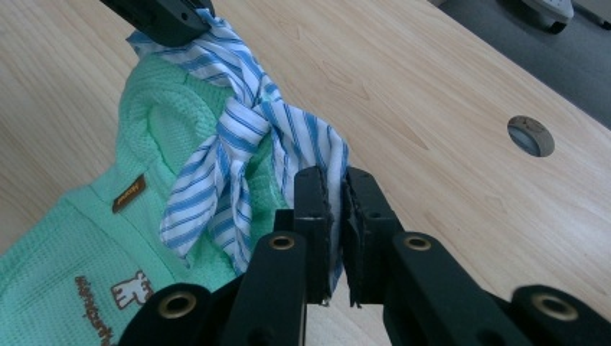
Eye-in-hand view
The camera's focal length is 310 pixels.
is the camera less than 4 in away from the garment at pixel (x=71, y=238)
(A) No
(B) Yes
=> A
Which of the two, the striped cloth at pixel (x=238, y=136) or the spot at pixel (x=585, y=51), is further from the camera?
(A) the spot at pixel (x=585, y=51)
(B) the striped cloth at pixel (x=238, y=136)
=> A
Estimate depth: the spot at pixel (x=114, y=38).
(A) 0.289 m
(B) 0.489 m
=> A
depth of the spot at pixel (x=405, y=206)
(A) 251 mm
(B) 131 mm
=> A
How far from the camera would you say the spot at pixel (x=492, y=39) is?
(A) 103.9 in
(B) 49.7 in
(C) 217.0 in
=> B
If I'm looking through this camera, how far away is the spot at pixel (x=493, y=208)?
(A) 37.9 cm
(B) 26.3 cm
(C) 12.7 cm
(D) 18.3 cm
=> B
